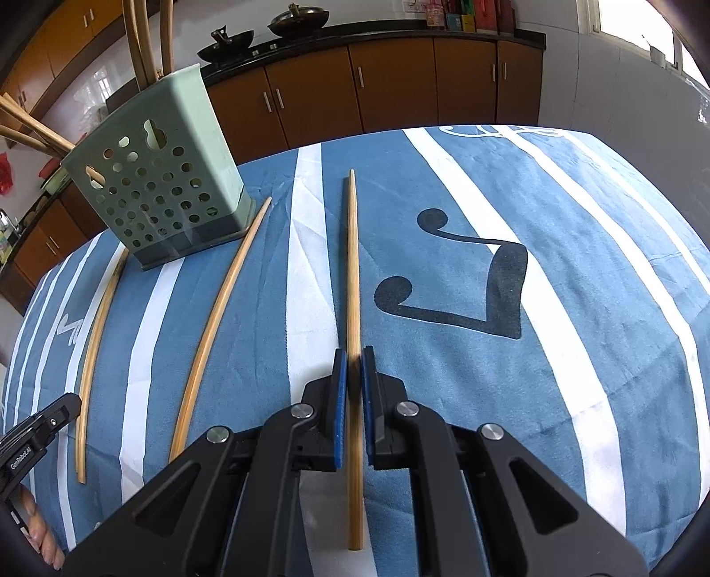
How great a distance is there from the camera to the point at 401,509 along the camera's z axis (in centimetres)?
8.5

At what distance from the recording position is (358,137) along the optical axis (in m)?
0.299

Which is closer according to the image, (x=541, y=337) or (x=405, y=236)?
(x=541, y=337)

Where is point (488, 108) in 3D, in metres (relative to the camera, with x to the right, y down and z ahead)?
(0.746, -1.005, 1.157)

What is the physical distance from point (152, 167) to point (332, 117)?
1229mm

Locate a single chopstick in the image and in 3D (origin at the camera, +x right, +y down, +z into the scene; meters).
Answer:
(352, 266), at (-0.001, -0.013, 0.166)

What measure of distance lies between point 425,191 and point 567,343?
0.514 ft

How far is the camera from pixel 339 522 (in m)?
0.085

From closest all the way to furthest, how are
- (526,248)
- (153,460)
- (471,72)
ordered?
1. (153,460)
2. (526,248)
3. (471,72)

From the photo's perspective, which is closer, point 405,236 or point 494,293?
point 494,293

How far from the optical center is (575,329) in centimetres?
11.7

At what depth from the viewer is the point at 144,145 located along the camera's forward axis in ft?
0.413

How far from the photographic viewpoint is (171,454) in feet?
0.341

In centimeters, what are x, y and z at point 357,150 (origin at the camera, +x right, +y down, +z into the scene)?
(0.3, -15.2, 27.5)

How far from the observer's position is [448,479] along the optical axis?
0.166ft

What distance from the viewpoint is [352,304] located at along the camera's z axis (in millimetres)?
148

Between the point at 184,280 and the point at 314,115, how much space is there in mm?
1220

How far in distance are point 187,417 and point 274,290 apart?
9.5 centimetres
